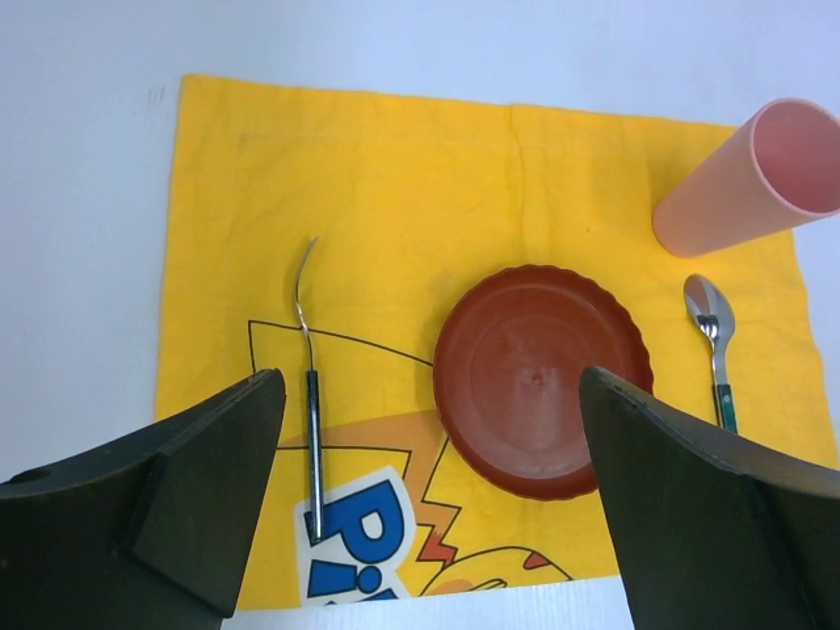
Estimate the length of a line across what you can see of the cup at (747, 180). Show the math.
Real size ~ 7.5 cm
Edge pixels: (734, 134), (764, 235)
Size in the image = sqrt((764 - 734)**2 + (235 - 134)**2) = 105 px
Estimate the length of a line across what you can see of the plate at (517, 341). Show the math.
Real size ~ 17.4 cm
Edge pixels: (480, 473), (592, 281)
Size in the image = sqrt((592 - 480)**2 + (473 - 281)**2) = 222 px
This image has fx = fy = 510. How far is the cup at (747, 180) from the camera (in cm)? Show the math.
Distance = focal length * real size / size in the image = 510 * 7.5 / 105 = 36.4 cm
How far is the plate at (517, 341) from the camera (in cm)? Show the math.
Distance = focal length * real size / size in the image = 510 * 17.4 / 222 = 40.0 cm
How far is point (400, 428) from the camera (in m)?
0.378
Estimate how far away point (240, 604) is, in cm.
33.4
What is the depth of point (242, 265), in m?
0.381
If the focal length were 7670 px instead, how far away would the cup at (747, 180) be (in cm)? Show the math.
Distance = focal length * real size / size in the image = 7670 * 7.5 / 105 = 547.9 cm
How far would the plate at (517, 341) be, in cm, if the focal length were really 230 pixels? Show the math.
Distance = focal length * real size / size in the image = 230 * 17.4 / 222 = 18.0 cm
